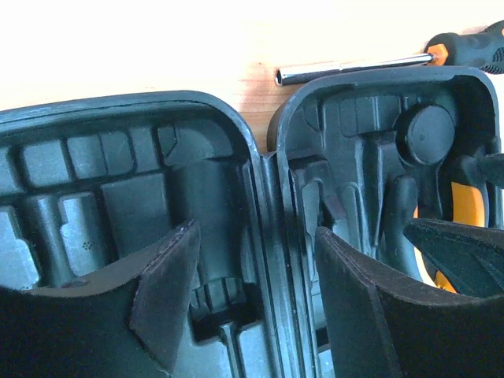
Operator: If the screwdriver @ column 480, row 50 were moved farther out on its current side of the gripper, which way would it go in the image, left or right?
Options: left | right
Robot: right
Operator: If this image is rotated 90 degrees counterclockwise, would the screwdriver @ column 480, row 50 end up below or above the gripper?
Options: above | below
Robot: above
